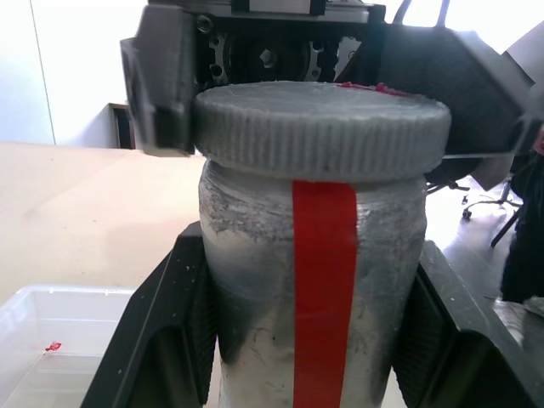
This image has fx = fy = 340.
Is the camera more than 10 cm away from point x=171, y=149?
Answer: No
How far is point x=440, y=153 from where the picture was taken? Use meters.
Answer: 0.060 m
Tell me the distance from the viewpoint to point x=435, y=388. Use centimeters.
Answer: 6.1 cm
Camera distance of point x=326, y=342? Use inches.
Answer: 2.4 in
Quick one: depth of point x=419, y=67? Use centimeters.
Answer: 8.1 cm
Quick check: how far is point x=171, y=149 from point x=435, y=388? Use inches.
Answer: 2.5 in
